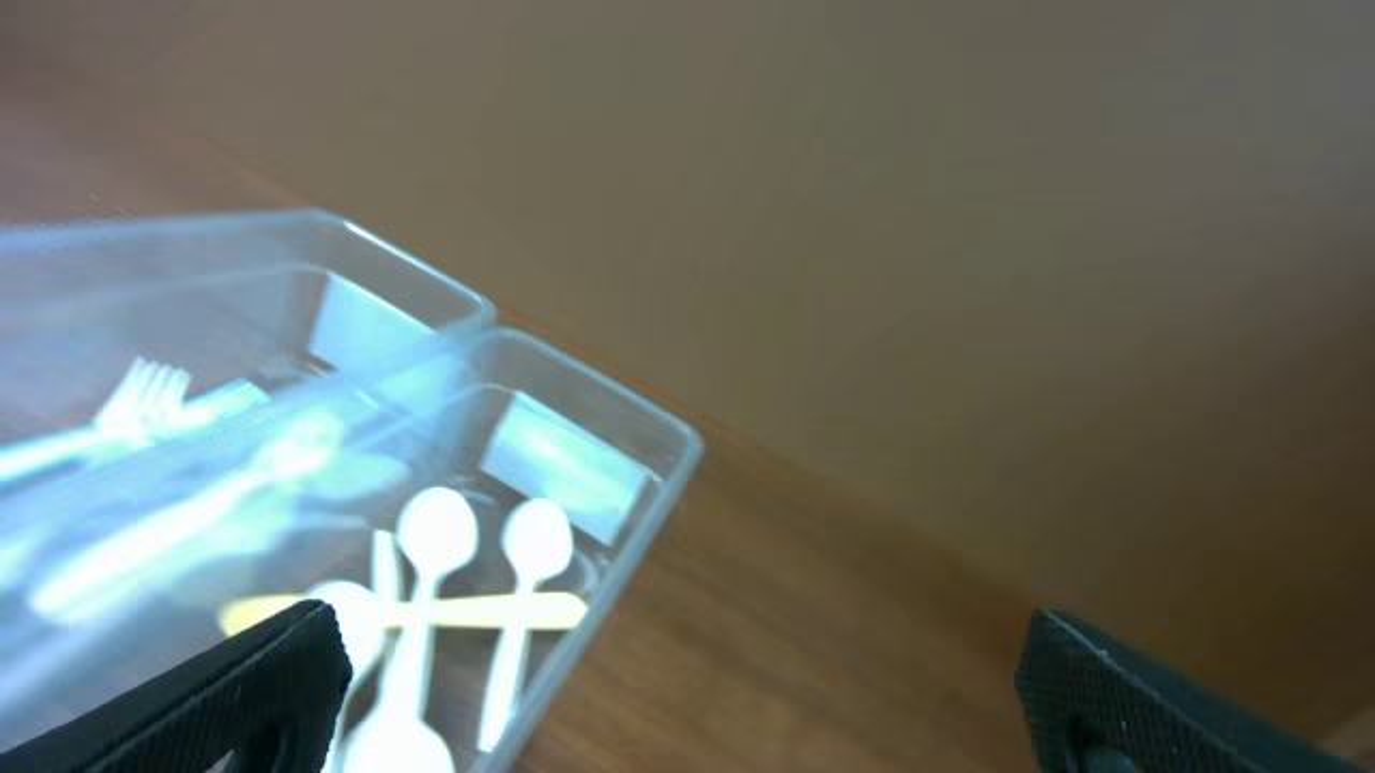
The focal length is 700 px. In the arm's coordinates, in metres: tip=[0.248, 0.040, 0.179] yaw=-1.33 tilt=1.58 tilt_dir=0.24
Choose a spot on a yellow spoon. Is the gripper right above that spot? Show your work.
Yellow spoon: at (551, 610)
Going straight down, the gripper lands: below the picture
Offset right in the picture ≈ 0.012 m
Offset up in the picture ≈ 0.191 m
Picture right, in the arm's axes = (cos(yaw), sin(yaw)) = (cos(-1.33), sin(-1.33)) = (0.238, -0.971)
Picture up, in the arm's axes = (-sin(yaw), cos(yaw)) = (0.971, 0.238)
Move = offset right · picture right + offset up · picture up = 0.012 · (0.238, -0.971) + 0.191 · (0.971, 0.238) = (0.188, 0.034) m
Target = tip + move = (0.248, 0.040) + (0.188, 0.034) = (0.436, 0.074) m
Length of the move = √(0.188² + 0.034²) = 0.191 m
Lined up (within 0.02 m)? 0.191 ≥ 0.02, so no
